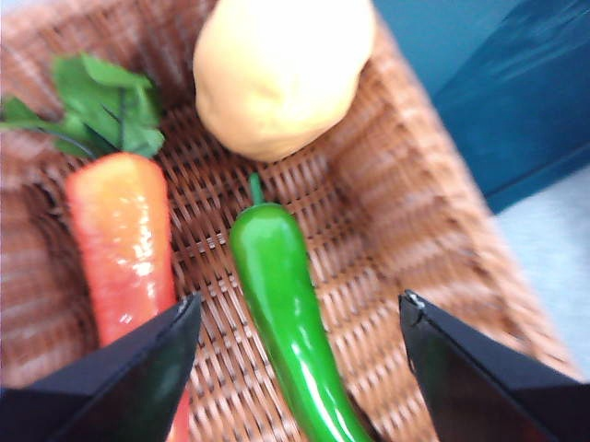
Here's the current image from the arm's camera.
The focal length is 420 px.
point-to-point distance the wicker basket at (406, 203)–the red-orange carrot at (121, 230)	12.3 centimeters
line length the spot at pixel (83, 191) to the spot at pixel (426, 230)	14.5 centimeters
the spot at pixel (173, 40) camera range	20.2 centimeters
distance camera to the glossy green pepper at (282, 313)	17.5 centimeters
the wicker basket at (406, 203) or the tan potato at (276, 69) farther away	The wicker basket
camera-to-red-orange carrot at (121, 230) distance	17.2 centimeters
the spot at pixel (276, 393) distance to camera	20.0 centimeters
